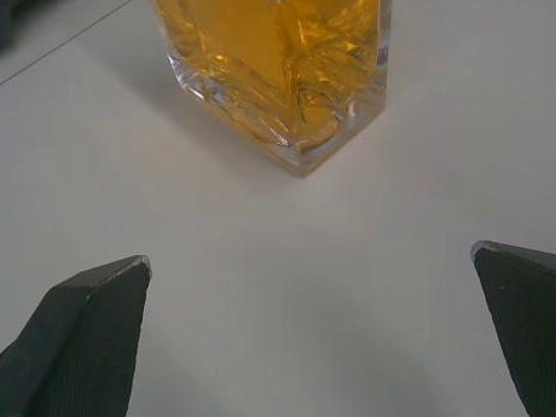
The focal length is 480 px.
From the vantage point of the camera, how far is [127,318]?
85mm

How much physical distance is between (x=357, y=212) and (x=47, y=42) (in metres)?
0.219

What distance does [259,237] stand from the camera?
184 mm

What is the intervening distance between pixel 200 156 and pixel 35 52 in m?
0.146

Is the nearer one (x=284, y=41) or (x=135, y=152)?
(x=284, y=41)

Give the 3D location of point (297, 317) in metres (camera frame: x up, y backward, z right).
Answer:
(-0.037, -0.161, 0.007)

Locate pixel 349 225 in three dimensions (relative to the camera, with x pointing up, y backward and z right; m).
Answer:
(-0.007, -0.181, 0.027)

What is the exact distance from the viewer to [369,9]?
0.164 metres

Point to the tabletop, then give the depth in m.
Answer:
(281, 329), 0.158 m

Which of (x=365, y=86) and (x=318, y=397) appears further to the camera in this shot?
(x=365, y=86)

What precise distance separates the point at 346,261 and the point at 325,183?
0.037m

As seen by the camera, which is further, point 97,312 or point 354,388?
point 354,388

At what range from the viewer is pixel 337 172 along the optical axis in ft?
0.644

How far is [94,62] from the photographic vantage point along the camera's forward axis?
26.4cm

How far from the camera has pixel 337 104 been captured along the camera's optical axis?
185 mm

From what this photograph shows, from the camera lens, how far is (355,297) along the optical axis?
0.162m

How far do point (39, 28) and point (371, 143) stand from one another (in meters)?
0.223

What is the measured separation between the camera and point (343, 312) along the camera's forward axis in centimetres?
15.9
